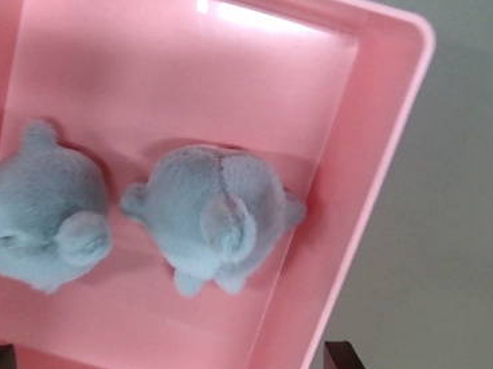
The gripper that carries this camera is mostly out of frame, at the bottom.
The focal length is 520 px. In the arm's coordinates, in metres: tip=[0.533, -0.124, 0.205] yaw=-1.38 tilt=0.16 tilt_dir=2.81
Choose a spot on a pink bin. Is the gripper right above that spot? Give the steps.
Pink bin: pixel (152, 46)
Going straight down, the gripper lands at: (201, 213)
Error right in the picture: about -0.037 m
Error up in the picture: about 0.087 m
Picture right, in the arm's axes = (cos(yaw), sin(yaw)) = (cos(-1.38), sin(-1.38)) = (0.190, -0.982)
Picture up, in the arm's axes = (-sin(yaw), cos(yaw)) = (0.982, 0.190)
Move = error right * picture right + error up * picture up = -0.037 * (0.190, -0.982) + 0.087 * (0.982, 0.190) = (0.078, 0.053) m
New position = tip + move = (0.533, -0.124) + (0.078, 0.053) = (0.611, -0.071) m
Length of the move = sqrt(0.078^2 + 0.053^2) = 0.094 m
Lined up (within 0.02 m)? 0.094 >= 0.02, so no
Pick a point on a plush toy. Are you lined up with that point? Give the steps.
Plush toy: pixel (32, 214)
Going straight down, the gripper lands at: (201, 213)
Error right in the picture: about -0.101 m
Error up in the picture: about -0.008 m
Picture right, in the arm's axes = (cos(yaw), sin(yaw)) = (cos(-1.38), sin(-1.38)) = (0.190, -0.982)
Picture up, in the arm's axes = (-sin(yaw), cos(yaw)) = (0.982, 0.190)
Move = error right * picture right + error up * picture up = -0.101 * (0.190, -0.982) + (-0.008) * (0.982, 0.190) = (-0.027, 0.098) m
New position = tip + move = (0.533, -0.124) + (-0.027, 0.098) = (0.506, -0.026) m
Length of the move = sqrt((-0.027)^2 + 0.098^2) = 0.102 m
Lined up (within 0.02 m)? 0.102 >= 0.02, so no
